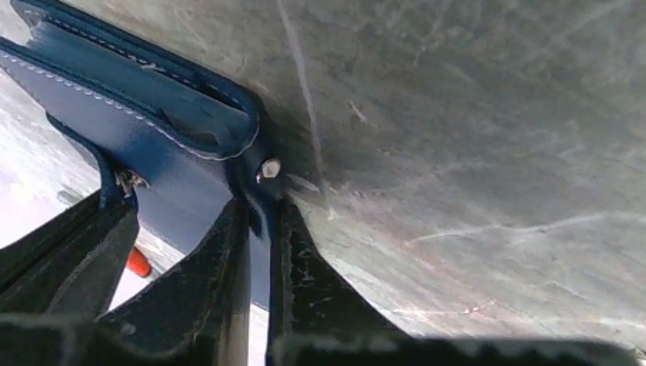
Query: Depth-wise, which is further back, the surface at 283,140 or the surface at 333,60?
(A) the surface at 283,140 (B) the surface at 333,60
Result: (A)
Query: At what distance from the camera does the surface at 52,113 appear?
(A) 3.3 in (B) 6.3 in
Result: (B)
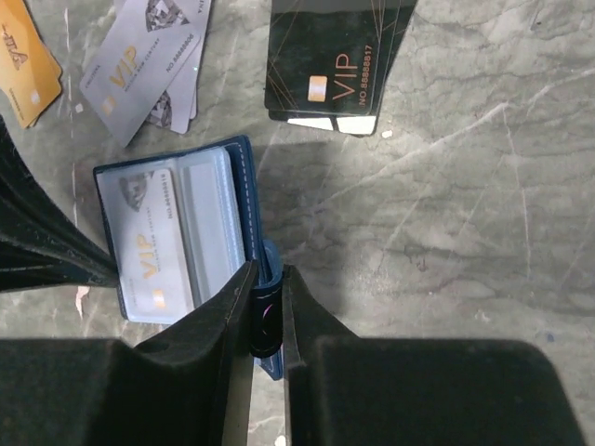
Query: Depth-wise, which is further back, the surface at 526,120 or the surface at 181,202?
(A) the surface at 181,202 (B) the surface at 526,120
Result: (A)
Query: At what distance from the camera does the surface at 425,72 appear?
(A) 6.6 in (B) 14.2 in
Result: (A)
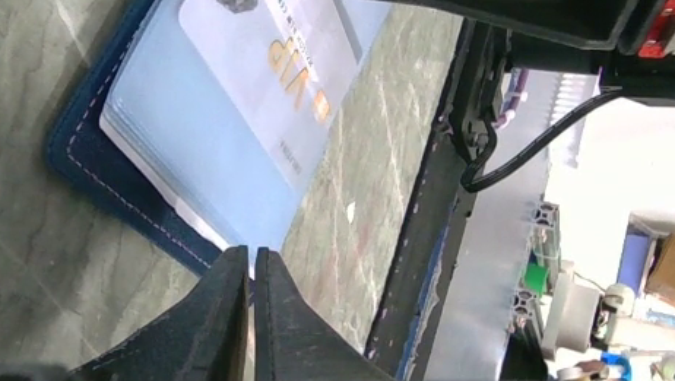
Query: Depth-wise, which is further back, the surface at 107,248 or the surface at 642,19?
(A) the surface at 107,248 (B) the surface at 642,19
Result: (B)
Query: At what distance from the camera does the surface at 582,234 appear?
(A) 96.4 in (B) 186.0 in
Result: (A)
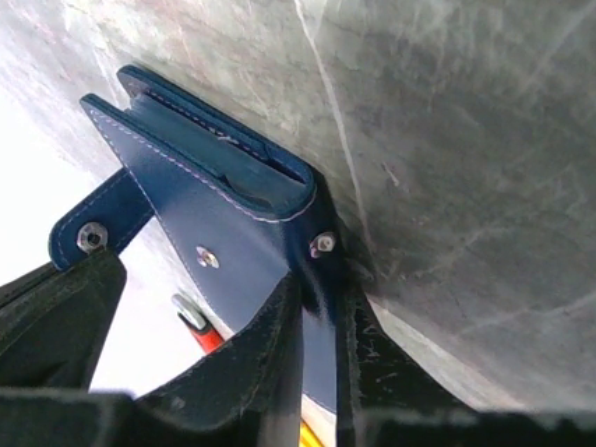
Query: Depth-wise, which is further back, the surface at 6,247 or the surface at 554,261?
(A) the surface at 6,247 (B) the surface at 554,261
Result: (A)
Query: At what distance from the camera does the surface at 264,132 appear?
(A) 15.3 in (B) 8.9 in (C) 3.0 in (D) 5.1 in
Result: (D)
